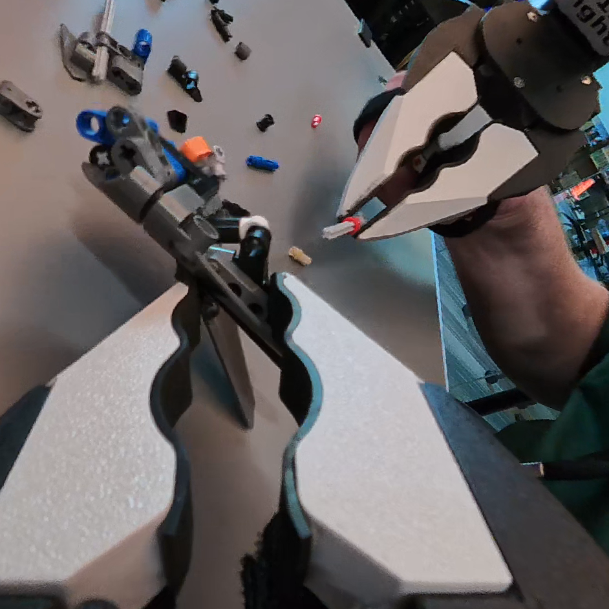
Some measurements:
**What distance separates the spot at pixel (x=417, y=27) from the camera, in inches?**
Roughly 71.4 in from the viewpoint.

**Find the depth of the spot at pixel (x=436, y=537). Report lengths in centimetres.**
The spot at pixel (x=436, y=537) sits about 6.9 cm away.

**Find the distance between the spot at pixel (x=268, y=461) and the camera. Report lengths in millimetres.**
I'd say 194 mm.

